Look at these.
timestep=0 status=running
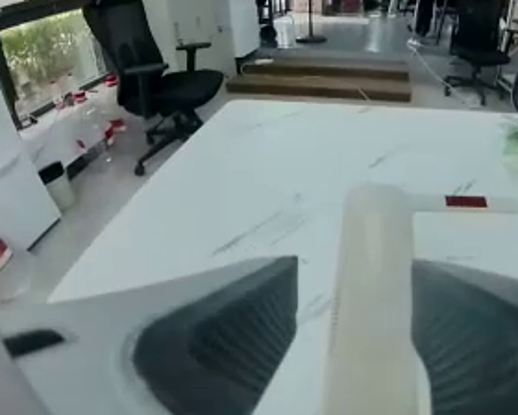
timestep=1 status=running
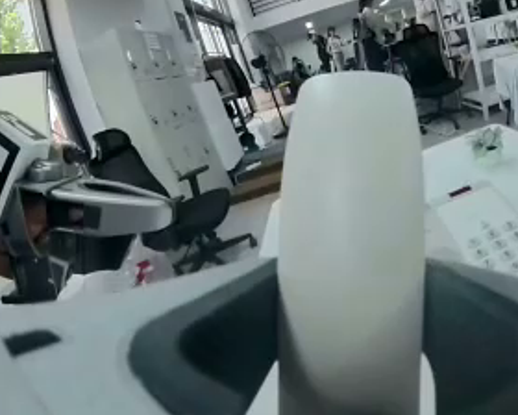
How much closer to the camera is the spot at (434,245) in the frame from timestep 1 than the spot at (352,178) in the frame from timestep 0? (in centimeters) 5.3 cm.
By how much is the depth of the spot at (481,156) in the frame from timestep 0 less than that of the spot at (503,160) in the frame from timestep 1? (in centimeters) 11.6 cm.
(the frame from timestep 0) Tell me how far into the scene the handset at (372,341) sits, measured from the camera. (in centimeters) 15.1 cm.
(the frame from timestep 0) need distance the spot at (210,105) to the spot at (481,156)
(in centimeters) 242.9 cm.
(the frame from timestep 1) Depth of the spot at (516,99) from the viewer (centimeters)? 128.1 cm.
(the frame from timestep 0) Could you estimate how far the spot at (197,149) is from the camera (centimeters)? 47.8 cm.
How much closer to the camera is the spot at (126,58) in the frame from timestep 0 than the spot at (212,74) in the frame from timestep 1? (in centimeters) 258.7 cm.
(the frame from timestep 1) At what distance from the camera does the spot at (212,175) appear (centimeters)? 290.5 cm.
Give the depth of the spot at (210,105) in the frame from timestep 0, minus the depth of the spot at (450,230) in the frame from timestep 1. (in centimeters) 214.9 cm.
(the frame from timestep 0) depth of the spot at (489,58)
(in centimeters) 157.8 cm.
